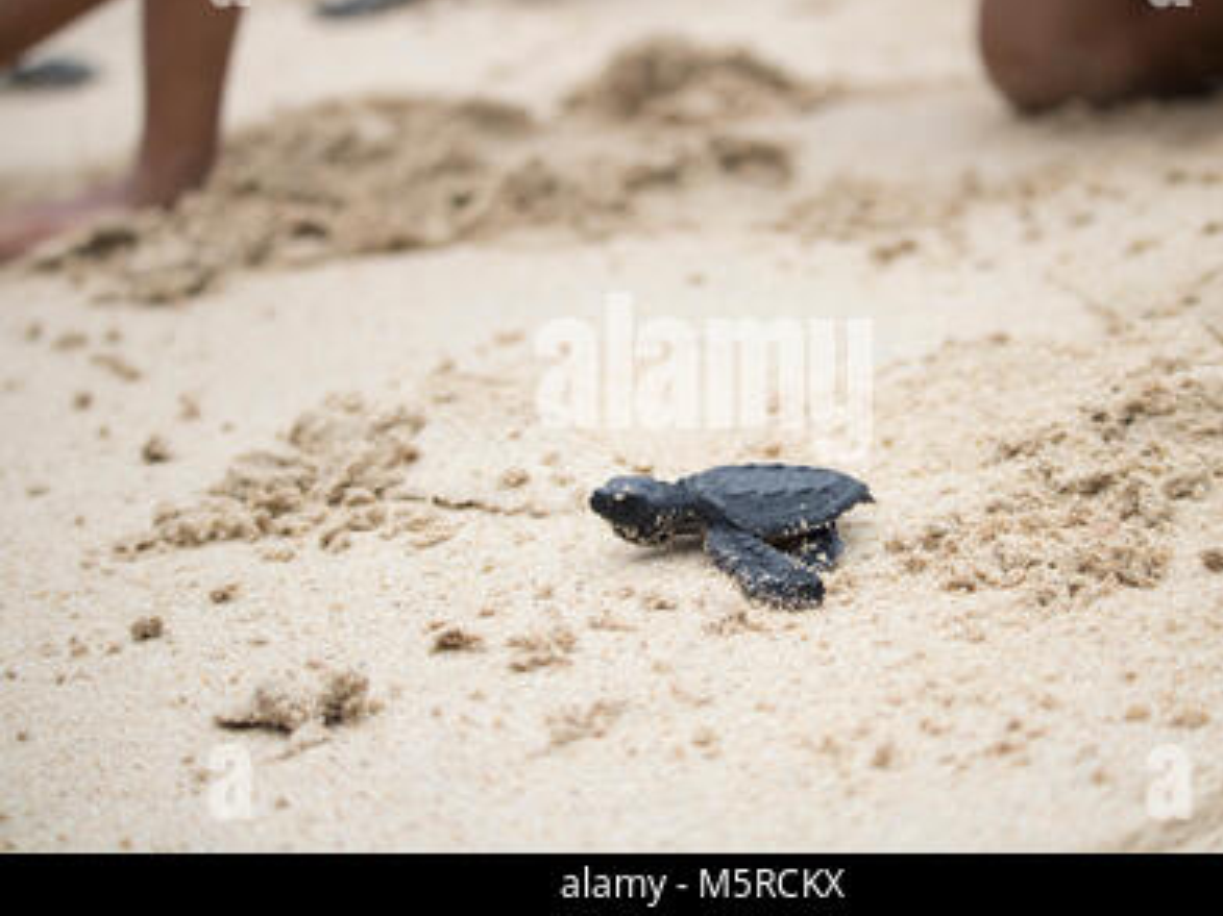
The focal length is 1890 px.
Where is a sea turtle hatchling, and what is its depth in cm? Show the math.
Location: (745, 523)
Edges: (592, 498), (839, 536)
Size in pixels = sqrt((839 - 592)^2 + (536 - 498)^2) = 250 px
True size: about 5.6 cm
Distance = focal length * true size / size in pixels = 1890 * 5.6 / 250 = 42.3 cm
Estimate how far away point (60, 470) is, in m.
0.490
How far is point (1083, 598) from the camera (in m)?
0.408
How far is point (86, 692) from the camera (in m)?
0.409
